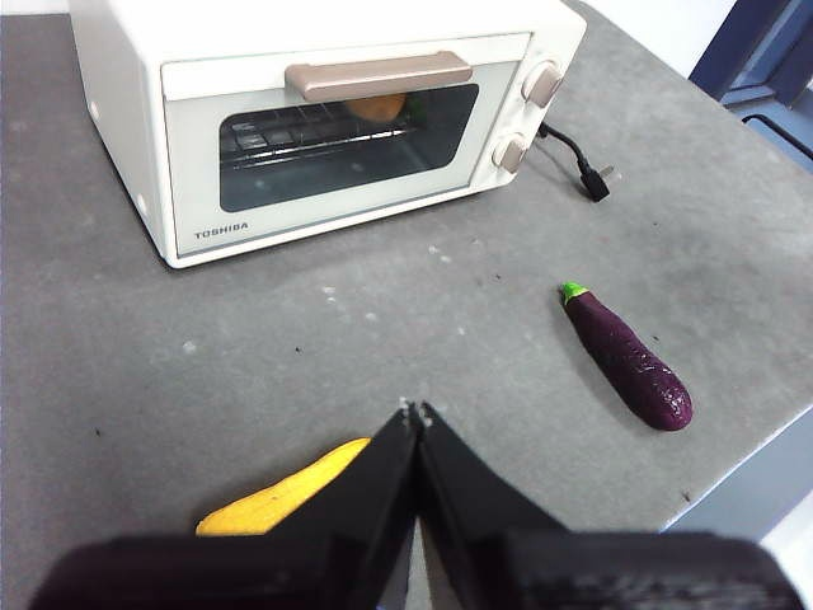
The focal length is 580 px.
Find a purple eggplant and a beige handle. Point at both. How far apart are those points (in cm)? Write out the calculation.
Purple eggplant: pixel (653, 393), depth ≈ 48.2 cm
Beige handle: pixel (362, 79), depth ≈ 36.6 cm
Difference in the image plane ≈ 31.7 cm
Depth difference = 48.2 - 36.6 = 11.6 cm
Total distance = √(difference in the image plane² + depth difference²) = √(31.7² + 11.6²) = 33.8 cm
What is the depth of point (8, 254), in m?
0.45
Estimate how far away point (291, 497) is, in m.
0.35
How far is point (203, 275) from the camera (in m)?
0.48
